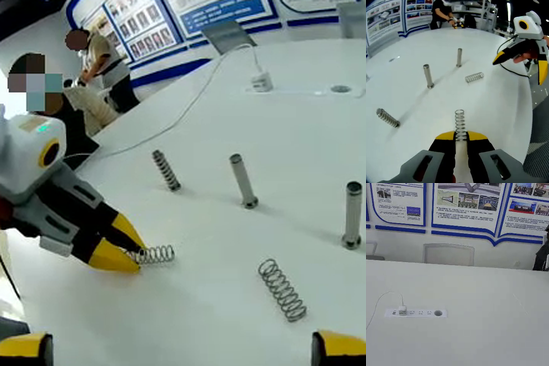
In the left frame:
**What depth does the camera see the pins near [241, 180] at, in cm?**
about 24.8 cm

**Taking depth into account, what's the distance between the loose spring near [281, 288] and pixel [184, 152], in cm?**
about 29.5 cm

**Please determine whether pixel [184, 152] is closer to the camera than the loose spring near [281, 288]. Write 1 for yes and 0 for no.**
0

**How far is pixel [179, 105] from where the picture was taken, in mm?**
about 680 mm

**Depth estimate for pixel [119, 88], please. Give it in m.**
about 2.469 m

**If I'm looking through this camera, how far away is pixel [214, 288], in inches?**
about 8.0 in

